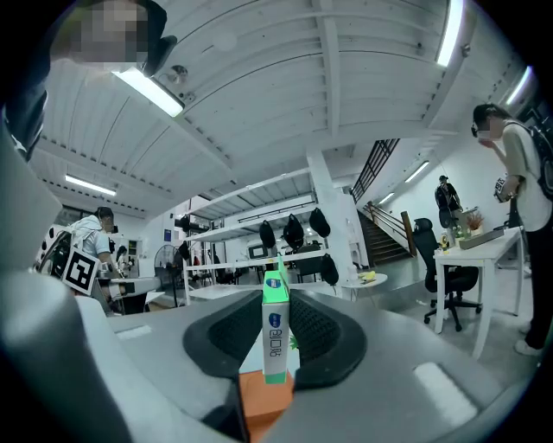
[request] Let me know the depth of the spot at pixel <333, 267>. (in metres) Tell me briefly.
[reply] I'd estimate 0.97 m.
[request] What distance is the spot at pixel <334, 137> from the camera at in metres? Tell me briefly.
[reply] The spot at pixel <334, 137> sits about 1.79 m away.
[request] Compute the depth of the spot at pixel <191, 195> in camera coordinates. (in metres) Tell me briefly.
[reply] I'd estimate 2.71 m.
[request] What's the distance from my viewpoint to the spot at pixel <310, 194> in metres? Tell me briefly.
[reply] 1.87 m.
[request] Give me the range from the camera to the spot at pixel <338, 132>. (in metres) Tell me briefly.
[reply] Approximately 1.79 m.
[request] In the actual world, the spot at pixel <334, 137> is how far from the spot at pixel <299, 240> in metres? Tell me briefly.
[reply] About 1.83 m, straight-line.
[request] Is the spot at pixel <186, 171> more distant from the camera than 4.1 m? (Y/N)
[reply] N
